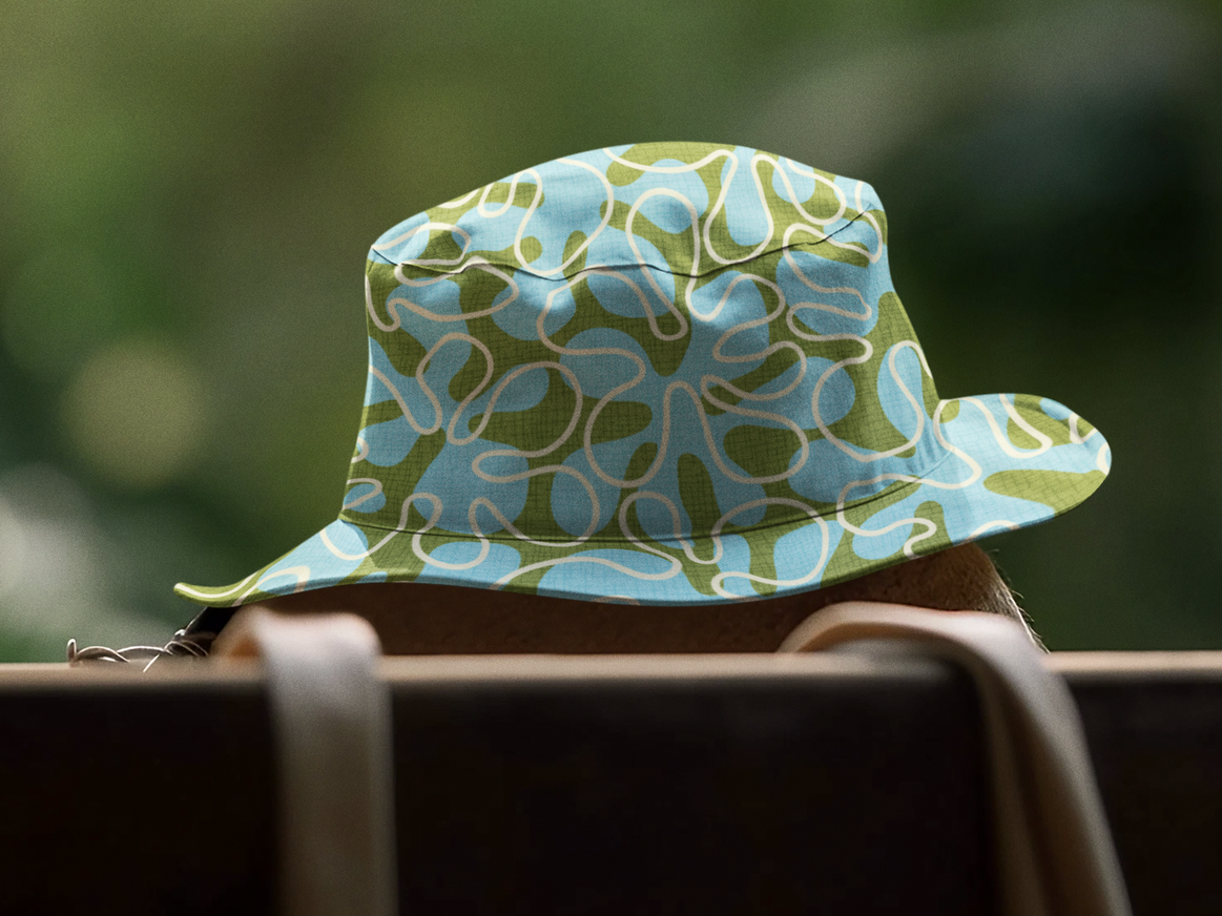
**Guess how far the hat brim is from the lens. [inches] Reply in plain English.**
About 27.3 inches from the camera.

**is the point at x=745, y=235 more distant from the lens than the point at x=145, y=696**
yes

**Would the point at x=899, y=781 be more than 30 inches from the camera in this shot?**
no

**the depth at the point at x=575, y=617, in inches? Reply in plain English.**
Maybe 27.6 inches.

